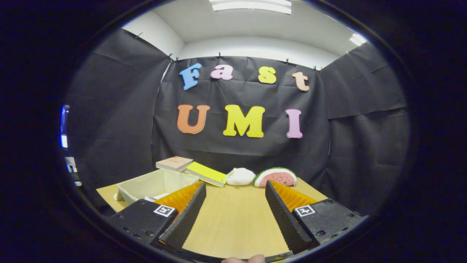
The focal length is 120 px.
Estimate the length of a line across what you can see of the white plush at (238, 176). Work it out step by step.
Physical size ≈ 19.5 cm
Opposite edges: (225, 177), (255, 176)
Apparent size = √((255 - 225)² + (177 - 176)²) = 30 px
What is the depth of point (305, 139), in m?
1.03
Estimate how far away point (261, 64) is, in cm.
107.3
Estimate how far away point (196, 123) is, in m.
1.06
